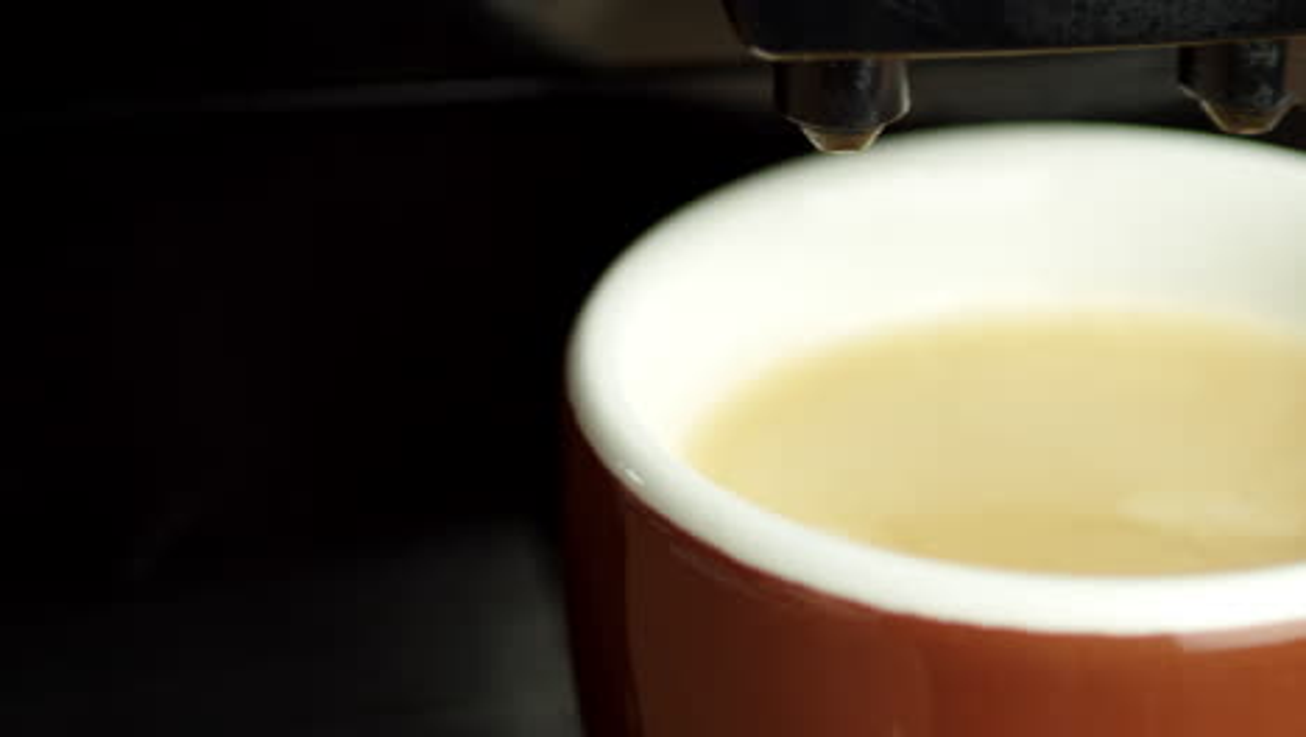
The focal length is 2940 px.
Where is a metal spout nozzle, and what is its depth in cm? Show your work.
Pixel: (844, 99)
Edges: (777, 101), (908, 99)
Span in the image = √((908 − 777)² + (101 − 99)²) = 131 px
Physical span ≈ 1.1 cm
Distance = focal length × physical span ÷ span in the image = 2940 × 1.1 ÷ 131 = 24.7 cm
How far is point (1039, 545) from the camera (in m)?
0.290
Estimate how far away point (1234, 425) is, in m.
0.307
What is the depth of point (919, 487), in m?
0.299
